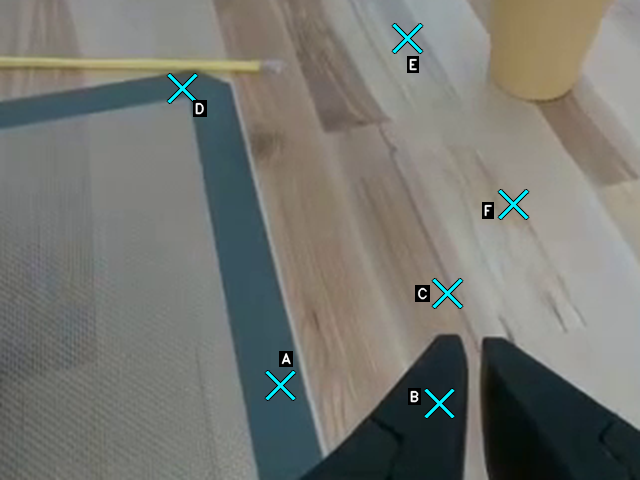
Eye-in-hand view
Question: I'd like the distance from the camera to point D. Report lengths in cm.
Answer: 42.0 centimeters

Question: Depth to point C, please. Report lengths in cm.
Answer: 30.7 centimeters

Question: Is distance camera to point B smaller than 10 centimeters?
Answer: yes

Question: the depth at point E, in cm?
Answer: 44.2 centimeters

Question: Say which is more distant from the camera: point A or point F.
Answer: point F

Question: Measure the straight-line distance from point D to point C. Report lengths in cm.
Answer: 22.1 centimeters

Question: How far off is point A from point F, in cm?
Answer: 15.8 centimeters

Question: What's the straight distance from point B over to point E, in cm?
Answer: 40.2 centimeters

